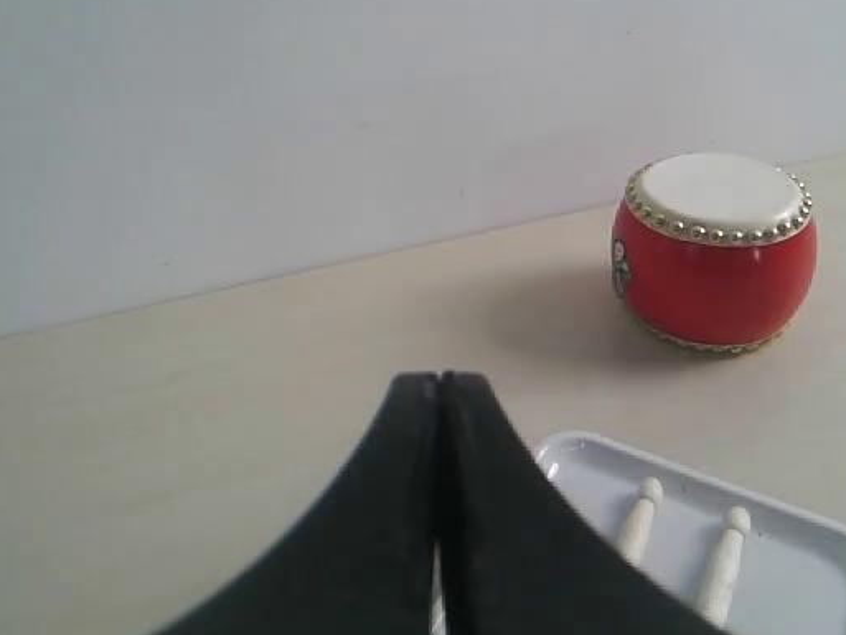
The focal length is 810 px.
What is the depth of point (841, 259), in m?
0.67
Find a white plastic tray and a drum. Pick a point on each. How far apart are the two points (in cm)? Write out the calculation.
White plastic tray: at (817, 586), depth ~ 41.5 cm
Drum: at (714, 228), depth ~ 53.4 cm
Offset in the image plane ~ 18.0 cm
Depth offset = 53.4 - 41.5 = 11.9 cm
Distance = sqrt(offset in the image plane**2 + depth offset**2) = sqrt(18.0**2 + 11.9**2) = 21.6 cm
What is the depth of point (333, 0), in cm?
59.8
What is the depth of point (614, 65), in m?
0.70
